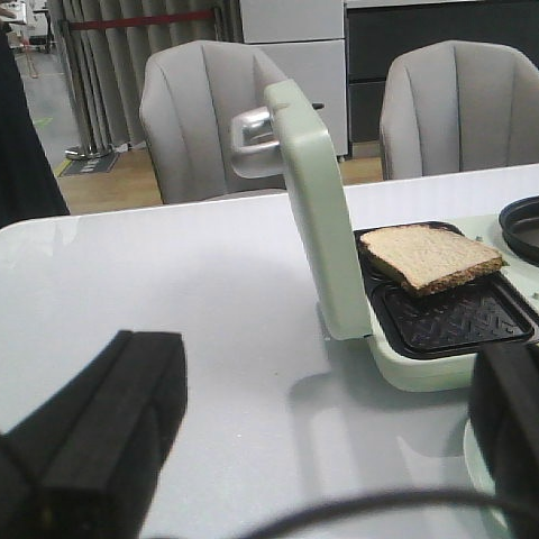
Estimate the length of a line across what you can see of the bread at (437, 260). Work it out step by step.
Real span ≈ 12.7 cm
Endpoints: (371, 260), (501, 260)
Apparent span = 501 - 371 = 130 px
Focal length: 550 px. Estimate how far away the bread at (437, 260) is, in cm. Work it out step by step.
Distance = focal length × real span / apparent span = 550 × 12.7 / 130 = 53.7 cm
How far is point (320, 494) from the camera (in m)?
0.396
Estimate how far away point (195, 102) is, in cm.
165.9
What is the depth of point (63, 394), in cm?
8.0
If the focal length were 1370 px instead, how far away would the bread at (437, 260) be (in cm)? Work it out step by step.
Distance = focal length × real span / apparent span = 1370 × 12.7 / 130 = 133.8 cm
